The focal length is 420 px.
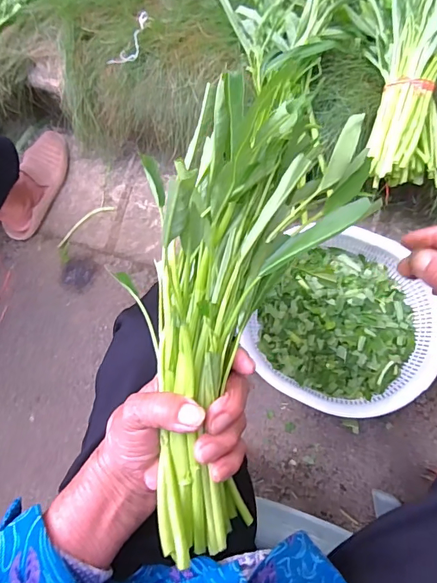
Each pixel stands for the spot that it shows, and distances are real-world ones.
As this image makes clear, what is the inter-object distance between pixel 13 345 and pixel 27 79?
502 millimetres

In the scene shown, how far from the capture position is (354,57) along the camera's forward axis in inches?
25.32

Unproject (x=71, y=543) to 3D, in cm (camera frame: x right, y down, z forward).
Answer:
(-10.0, 17.3, 29.4)

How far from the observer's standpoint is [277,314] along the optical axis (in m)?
0.73

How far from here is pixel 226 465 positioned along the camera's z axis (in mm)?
295

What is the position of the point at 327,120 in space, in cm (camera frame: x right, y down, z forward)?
(16.7, -26.0, 63.9)

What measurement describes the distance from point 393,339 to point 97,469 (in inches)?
21.25

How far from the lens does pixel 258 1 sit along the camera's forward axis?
27.00 inches

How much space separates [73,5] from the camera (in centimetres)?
74.4

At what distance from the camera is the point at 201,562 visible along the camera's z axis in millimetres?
330

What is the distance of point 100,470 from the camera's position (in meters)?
0.32

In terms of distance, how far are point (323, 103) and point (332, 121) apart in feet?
0.12

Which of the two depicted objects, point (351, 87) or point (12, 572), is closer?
point (12, 572)

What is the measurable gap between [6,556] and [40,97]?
0.77 m

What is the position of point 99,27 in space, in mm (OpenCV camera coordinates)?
(-206, -458, 745)

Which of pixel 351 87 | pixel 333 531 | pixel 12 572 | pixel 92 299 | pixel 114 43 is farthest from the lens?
pixel 92 299

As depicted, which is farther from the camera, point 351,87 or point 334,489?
point 334,489

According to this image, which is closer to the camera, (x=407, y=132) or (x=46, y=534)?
(x=46, y=534)

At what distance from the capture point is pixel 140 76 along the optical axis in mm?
692

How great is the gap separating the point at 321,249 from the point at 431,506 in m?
0.47

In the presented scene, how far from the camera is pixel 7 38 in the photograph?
0.76 m

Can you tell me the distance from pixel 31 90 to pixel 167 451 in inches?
30.09

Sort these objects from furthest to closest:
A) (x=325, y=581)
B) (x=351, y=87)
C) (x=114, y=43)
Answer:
(x=114, y=43) > (x=351, y=87) > (x=325, y=581)
